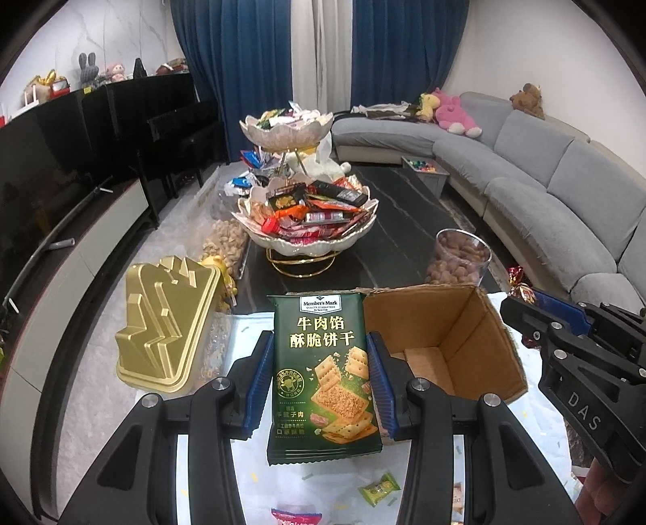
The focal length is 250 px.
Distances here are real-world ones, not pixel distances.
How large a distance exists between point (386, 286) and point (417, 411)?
41.4 cm

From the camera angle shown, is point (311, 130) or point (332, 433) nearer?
point (332, 433)

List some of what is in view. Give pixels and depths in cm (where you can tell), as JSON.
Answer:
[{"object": "gold moulded tin", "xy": [165, 327], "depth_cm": 24.7}, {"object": "small green sweet", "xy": [379, 488]}, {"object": "two-tier shell-shaped dish", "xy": [311, 210], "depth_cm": 43.3}, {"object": "green cracker packet", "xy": [323, 371], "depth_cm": 10.6}, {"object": "open cardboard box", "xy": [456, 343], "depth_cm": 30.5}]

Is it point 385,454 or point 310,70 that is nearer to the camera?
point 385,454

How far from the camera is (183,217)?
4.902 feet

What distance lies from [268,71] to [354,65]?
32.05 inches

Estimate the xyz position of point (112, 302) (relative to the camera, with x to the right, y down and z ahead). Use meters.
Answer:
(-1.086, 0.143, 0.955)

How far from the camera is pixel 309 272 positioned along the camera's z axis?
49.5cm

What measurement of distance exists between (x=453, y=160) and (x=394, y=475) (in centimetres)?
161.5

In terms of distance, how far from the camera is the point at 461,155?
1.209 meters

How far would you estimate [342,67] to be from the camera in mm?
1760

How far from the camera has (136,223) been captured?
1.190 m

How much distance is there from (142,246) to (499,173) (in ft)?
6.985

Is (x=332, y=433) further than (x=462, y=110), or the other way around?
(x=462, y=110)

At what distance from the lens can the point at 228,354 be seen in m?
0.362

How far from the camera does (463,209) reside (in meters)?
1.437

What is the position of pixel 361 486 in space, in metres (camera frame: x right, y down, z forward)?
(0.051, 0.260, 0.221)

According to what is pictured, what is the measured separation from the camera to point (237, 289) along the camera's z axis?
0.469m
